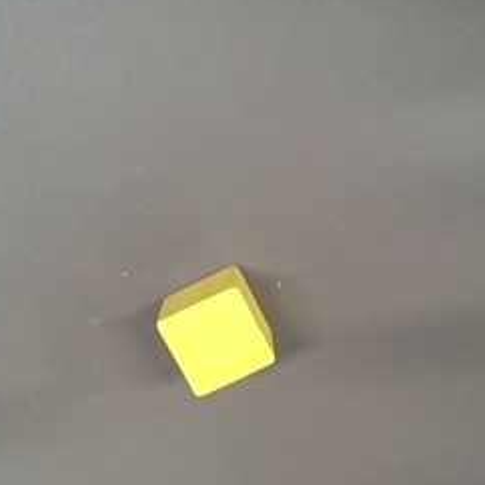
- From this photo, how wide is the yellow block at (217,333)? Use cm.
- Width-wise, the yellow block at (217,333) comes in at 5.2 cm.
